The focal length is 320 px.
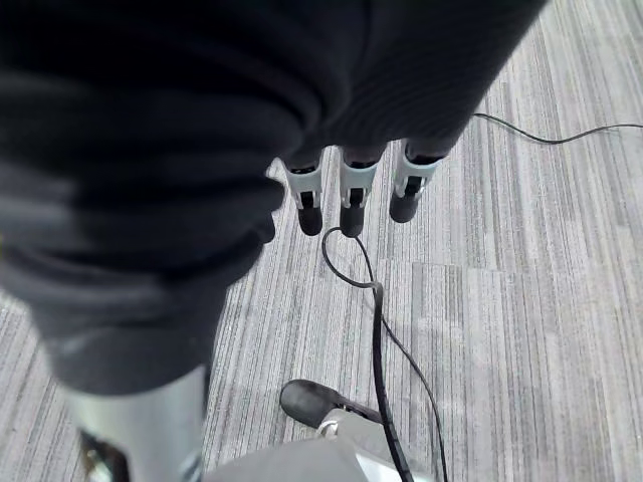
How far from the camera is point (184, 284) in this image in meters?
0.066

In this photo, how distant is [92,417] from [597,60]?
4.183ft

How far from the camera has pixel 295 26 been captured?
5.5cm

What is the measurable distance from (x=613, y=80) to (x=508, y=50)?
1135 mm

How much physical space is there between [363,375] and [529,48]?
97.3cm

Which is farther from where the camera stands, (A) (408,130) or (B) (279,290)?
(B) (279,290)

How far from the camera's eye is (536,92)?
0.811 m

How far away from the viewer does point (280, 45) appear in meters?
0.056

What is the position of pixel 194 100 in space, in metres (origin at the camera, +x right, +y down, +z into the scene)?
(-0.018, -0.025, 0.053)

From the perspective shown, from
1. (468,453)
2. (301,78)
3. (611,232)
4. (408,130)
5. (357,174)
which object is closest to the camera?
(301,78)

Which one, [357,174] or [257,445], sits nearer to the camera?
[357,174]

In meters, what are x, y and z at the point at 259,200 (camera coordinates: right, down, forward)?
(-0.010, -0.012, 0.072)

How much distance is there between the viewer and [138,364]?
0.225 feet

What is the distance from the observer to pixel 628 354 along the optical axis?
58.6 cm

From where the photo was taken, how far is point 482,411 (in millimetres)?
565

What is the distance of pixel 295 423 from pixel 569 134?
894mm

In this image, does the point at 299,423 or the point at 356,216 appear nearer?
the point at 356,216

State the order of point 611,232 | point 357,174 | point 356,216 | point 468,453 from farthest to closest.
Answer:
point 611,232 → point 468,453 → point 356,216 → point 357,174

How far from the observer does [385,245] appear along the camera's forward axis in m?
0.673

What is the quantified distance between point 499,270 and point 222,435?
0.616 metres

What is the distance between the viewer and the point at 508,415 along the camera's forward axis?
0.561 m

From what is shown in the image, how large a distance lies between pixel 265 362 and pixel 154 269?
58.6 cm

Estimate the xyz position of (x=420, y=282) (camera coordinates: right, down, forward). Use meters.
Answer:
(0.233, 0.055, 0.648)
